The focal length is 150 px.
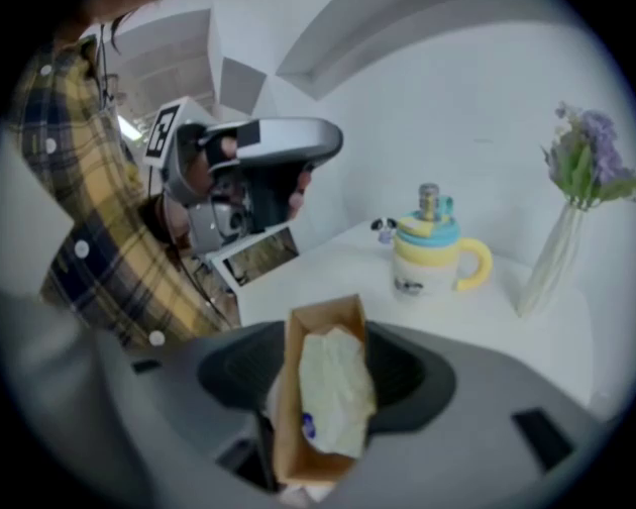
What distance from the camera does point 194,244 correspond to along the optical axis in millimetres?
124

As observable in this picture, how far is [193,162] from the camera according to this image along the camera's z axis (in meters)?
0.096

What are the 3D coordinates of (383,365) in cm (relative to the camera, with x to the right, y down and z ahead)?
(3.7, 6.4, 7.2)

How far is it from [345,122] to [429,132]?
316 mm

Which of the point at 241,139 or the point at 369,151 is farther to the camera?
the point at 369,151

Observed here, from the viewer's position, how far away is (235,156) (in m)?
0.095

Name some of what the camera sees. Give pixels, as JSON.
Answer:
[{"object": "holder", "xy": [294, 398]}]

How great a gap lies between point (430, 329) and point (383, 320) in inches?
3.35

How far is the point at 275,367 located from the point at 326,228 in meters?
0.663

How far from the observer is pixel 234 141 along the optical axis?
9.0 centimetres

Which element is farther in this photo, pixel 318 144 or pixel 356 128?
pixel 356 128

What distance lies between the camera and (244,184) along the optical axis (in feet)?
0.455

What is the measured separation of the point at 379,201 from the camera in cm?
54.9

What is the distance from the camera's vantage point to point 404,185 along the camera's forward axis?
0.428 meters

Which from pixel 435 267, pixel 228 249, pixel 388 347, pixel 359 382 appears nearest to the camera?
pixel 388 347

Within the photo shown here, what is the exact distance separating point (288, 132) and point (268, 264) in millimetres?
2138

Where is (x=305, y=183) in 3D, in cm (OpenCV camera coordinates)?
(-1.2, -6.6, 13.3)

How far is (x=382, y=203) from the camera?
542 mm
